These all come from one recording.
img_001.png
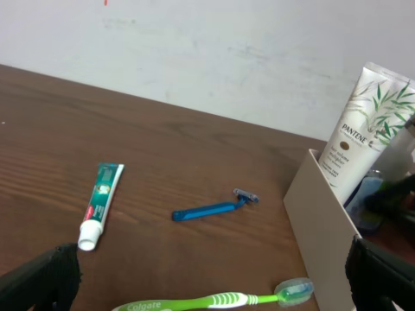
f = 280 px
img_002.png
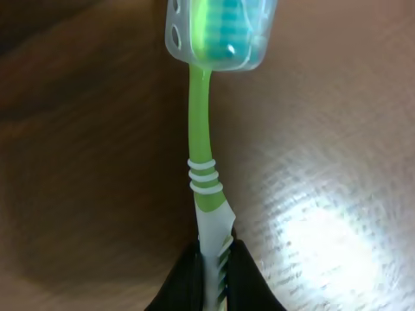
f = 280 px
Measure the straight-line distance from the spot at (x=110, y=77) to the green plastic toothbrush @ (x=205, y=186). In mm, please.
about 44 mm
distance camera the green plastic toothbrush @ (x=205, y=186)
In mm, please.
about 88 mm
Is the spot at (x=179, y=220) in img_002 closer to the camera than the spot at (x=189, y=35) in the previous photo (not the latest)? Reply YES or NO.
YES
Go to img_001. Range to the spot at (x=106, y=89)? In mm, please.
about 594 mm
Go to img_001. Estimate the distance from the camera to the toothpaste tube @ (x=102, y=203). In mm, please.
about 298 mm
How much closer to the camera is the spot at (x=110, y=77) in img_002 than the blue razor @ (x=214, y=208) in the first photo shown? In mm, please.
268 mm
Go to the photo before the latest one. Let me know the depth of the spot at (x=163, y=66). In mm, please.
about 567 mm
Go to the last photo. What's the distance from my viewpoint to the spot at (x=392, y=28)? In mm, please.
about 84 mm
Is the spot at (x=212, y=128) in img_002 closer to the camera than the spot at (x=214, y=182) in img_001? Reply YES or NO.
YES
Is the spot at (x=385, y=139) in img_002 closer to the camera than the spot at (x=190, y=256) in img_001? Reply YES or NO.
YES
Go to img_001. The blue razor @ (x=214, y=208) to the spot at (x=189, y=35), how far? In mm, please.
about 350 mm
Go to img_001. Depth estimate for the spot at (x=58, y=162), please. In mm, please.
about 365 mm
